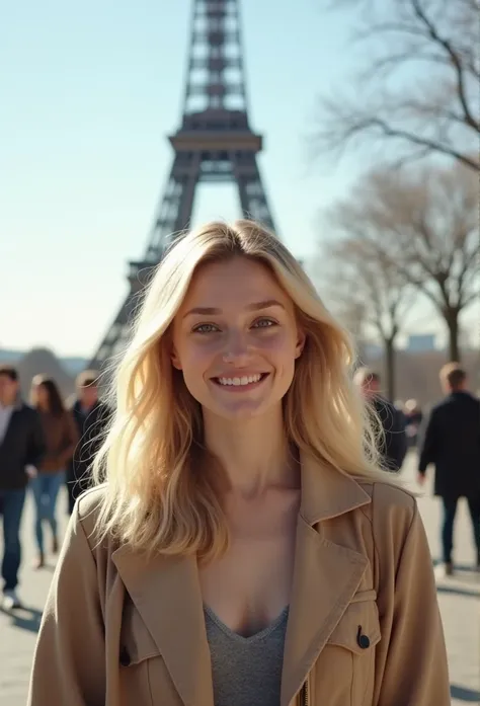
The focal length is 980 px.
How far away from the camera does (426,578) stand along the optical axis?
2.12 m

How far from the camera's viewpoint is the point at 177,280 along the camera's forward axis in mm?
2234

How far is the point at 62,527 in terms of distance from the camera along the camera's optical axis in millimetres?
12211

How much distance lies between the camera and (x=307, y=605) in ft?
6.73

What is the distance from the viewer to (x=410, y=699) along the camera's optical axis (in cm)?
206

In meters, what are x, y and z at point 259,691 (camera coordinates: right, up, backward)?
(0.04, -0.71, -2.06)

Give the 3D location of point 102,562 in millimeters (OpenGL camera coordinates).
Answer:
(-300, -459, -2150)

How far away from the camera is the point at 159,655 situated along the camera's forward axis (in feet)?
6.79

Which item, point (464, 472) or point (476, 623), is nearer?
point (476, 623)

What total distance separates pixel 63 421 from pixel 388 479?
774 cm

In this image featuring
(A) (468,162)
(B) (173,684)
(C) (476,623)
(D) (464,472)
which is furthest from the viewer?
(A) (468,162)

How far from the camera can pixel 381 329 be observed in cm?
3703

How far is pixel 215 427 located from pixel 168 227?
4026 centimetres

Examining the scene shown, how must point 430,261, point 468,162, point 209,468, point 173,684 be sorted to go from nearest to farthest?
point 173,684 → point 209,468 → point 468,162 → point 430,261

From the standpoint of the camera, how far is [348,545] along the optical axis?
212 cm

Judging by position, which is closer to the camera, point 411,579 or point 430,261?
point 411,579

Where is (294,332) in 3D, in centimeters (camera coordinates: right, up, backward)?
(13, 5, -229)

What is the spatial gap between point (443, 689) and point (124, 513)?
784mm

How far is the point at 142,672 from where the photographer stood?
207 cm

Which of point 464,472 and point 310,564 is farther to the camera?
point 464,472

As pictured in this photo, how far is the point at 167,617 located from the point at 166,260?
815 millimetres

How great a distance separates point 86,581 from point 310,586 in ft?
1.60

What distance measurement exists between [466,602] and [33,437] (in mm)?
3657
